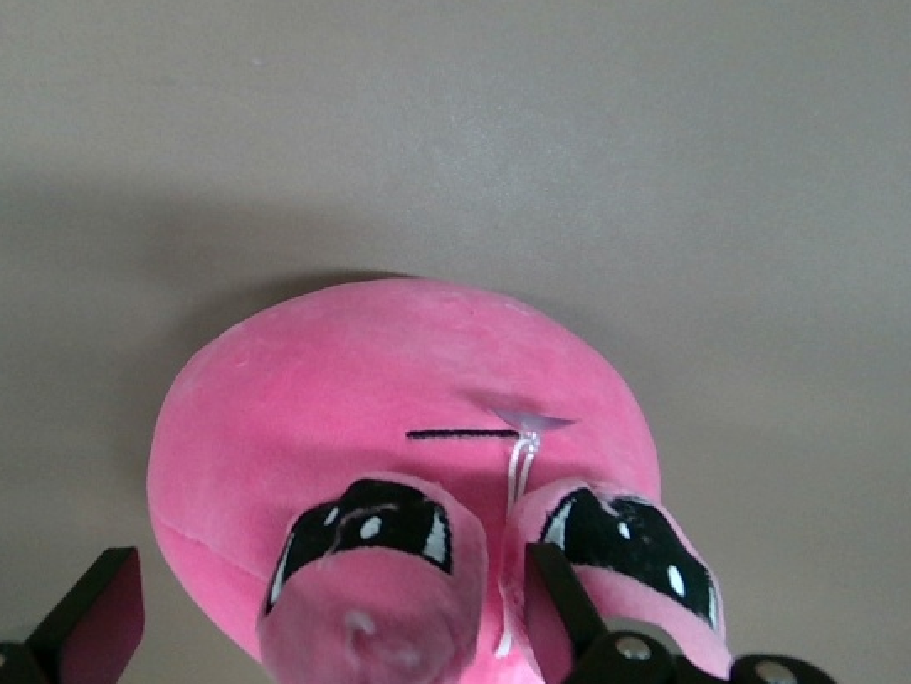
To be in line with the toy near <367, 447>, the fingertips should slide 0.008m right.
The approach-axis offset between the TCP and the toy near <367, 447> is 0.020m.
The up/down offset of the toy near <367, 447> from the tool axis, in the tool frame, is 0.022m up.
